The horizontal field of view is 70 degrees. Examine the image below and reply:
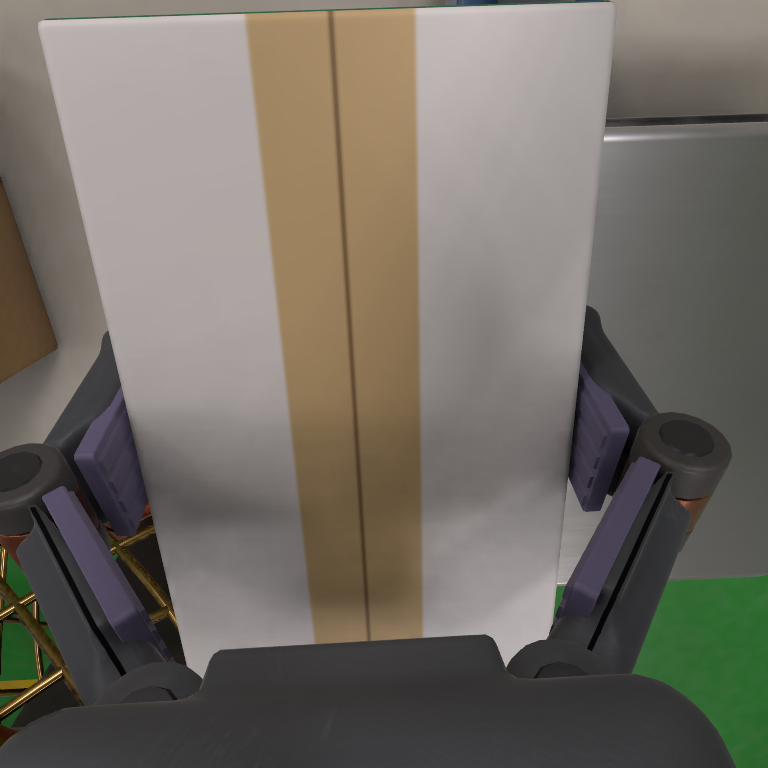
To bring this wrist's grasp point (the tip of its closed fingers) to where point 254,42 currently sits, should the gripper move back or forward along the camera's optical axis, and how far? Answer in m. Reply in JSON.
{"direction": "back", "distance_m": 0.053}

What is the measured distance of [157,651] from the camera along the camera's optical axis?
0.079 m

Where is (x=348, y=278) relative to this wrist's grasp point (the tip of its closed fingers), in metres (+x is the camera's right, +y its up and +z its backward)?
(0.001, 0.013, 0.039)

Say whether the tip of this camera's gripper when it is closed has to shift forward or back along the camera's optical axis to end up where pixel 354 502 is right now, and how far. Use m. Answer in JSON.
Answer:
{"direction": "back", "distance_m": 0.021}

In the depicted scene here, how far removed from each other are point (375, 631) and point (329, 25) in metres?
0.121

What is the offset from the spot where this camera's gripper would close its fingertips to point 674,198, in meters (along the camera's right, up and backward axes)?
(0.128, 0.071, -0.094)

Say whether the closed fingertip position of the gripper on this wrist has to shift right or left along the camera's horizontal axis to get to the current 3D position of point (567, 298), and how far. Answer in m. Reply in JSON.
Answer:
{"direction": "right", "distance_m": 0.040}

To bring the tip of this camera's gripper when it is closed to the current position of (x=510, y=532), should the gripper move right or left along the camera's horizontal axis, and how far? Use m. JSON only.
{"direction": "right", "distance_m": 0.034}

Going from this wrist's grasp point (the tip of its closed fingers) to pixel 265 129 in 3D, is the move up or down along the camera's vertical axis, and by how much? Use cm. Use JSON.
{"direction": "up", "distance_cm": 3.5}

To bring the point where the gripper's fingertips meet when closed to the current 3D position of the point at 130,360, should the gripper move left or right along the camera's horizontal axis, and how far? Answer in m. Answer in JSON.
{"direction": "left", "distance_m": 0.040}

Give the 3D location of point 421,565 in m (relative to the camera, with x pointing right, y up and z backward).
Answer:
(0.008, -0.040, -0.122)

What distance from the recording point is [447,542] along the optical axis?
12.0 centimetres

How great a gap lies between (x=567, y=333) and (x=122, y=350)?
0.270ft

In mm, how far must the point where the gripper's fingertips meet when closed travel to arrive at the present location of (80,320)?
254

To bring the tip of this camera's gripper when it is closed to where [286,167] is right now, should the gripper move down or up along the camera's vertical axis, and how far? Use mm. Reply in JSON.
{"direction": "up", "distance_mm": 29}

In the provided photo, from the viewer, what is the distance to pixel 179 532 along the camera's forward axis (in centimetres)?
11.6

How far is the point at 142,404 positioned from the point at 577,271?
8.5 centimetres

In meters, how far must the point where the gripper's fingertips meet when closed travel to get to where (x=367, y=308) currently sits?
0.037

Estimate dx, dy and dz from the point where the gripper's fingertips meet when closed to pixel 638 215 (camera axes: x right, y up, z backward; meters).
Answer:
(0.114, 0.065, -0.096)

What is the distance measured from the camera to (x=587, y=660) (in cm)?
6.7
